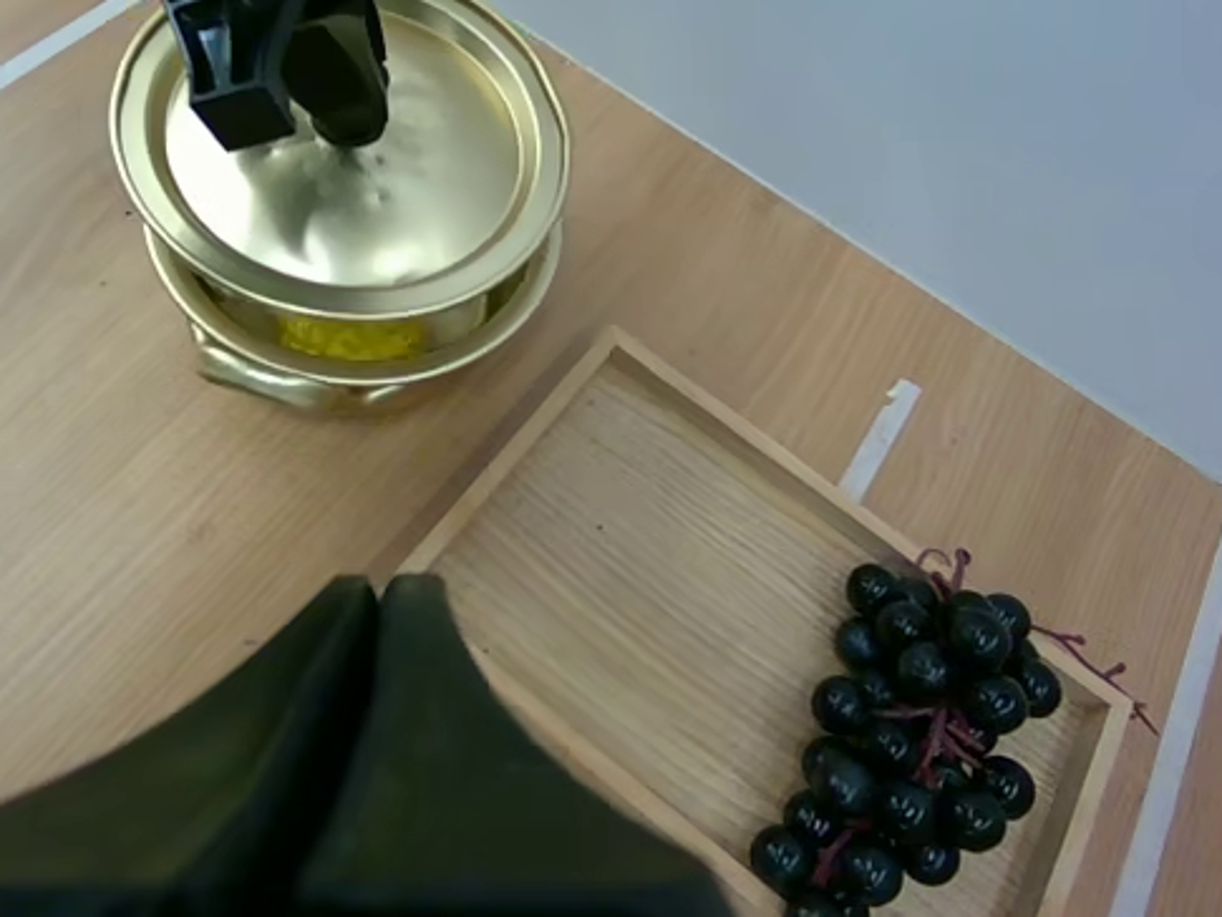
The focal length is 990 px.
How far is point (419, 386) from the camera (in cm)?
43.1
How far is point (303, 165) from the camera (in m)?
0.349
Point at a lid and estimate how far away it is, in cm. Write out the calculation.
Location: (401, 227)
Edges: (136, 203), (554, 99)
Size in pixels = √((554 - 136)² + (203 - 99)²) = 431 px
Real size ≈ 16.2 cm
Distance from the camera = focal length · real size / size in pixels = 990 · 16.2 / 431 = 37.2 cm
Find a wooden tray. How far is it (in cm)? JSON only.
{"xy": [643, 563], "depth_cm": 40.1}
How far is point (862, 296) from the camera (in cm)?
49.9
